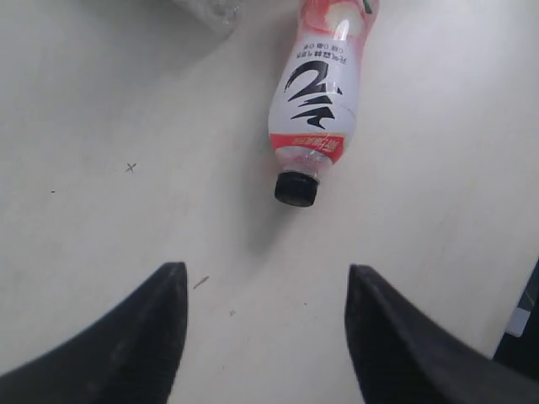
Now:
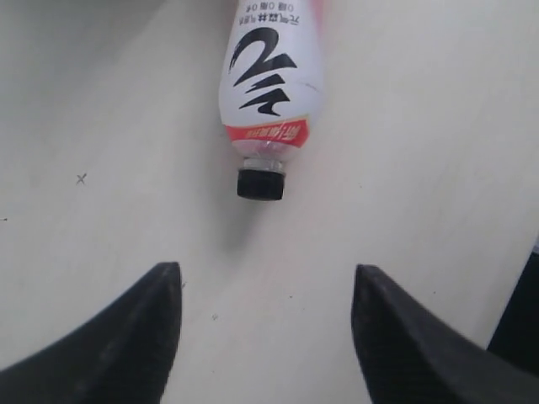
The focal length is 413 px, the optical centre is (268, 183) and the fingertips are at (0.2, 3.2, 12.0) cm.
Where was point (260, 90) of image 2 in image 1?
[311, 105]
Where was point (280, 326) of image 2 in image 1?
[291, 331]
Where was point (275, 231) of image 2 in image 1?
[298, 240]
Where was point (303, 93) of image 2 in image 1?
[345, 116]
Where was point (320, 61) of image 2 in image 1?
[358, 97]
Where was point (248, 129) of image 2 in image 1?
[296, 136]
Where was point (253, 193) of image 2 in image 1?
[291, 192]
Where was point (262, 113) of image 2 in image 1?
[310, 124]
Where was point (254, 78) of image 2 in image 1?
[307, 96]
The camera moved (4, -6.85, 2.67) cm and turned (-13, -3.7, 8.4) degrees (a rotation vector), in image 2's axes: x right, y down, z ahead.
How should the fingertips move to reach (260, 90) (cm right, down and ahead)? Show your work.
In image 1: (311, 105)
Lens distortion: small
Without the rotation = (311, 105) rotated by (13, 3.7, -8.4) degrees = (322, -7)
Shift in y = -7 - 90 = -97 px
Pixels from centre = -7 - 183 = -190 px
Depth = (focal length × move down - pixels from centre × move ahead) / shift = (413 × (-6.85) - (-190) × 2.67) / (-97) = (-2829.05 - (-507.3)) / (-97) = -2321.75 / (-97) = 23.9 cm
Right of the camera = (x - centre x) × depth / focal length = (260 - 268) × 23.9 / 413 = -0.5 cm
Down from the camera = (y - centre y) × depth / focal length = (90 - 183) × 23.9 / 413 = -5.4 cm
From the fingertips = (right, down, depth) - fingertips = (-0.5, -5.4, 23.9) - (0.2, 3.2, 12.0) = (-0.7, -8.6, 11.9) cm
Is that point where the fingertips would close? no
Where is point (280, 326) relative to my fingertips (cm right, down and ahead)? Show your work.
In image 1: (291, 331)
Lens distortion: small
Without the rotation = (291, 331) rotated by (13, 3.7, -8.4) degrees = (330, 226)
Shift in y = 226 - 326 = -100 px
Pixels from centre = 226 - 183 = 43 px
Depth = (focal length × move down - pixels from centre × move ahead) / shift = (413 × (-6.85) - 43 × 2.67) / (-100) = (-2829.05 - 114.81) / (-100) = -2943.86 / (-100) = 29.4 cm
Right of the camera = (x - centre x) × depth / focal length = (280 - 268) × 29.4 / 413 = 0.9 cm
Down from the camera = (y - centre y) × depth / focal length = (326 - 183) × 29.4 / 413 = 10.2 cm
From the fingertips = (right, down, depth) - fingertips = (0.9, 10.2, 29.4) - (0.2, 3.2, 12.0) = (0.7, 7.0, 17.4) cm
Is that point where the fingertips would close? no
